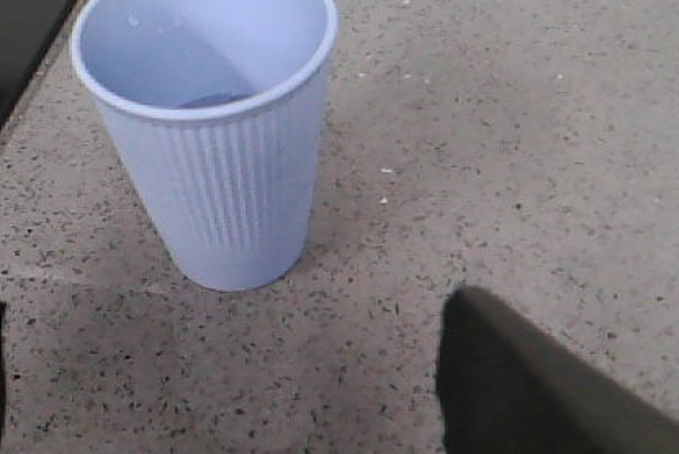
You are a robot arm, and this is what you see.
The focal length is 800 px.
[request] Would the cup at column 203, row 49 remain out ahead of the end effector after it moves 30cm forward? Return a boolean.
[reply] false
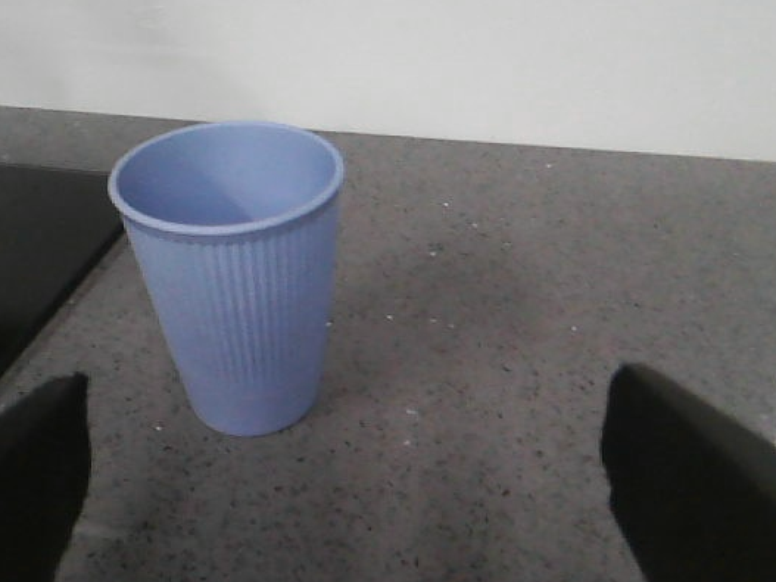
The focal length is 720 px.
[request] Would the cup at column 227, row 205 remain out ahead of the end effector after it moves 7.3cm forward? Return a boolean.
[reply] true
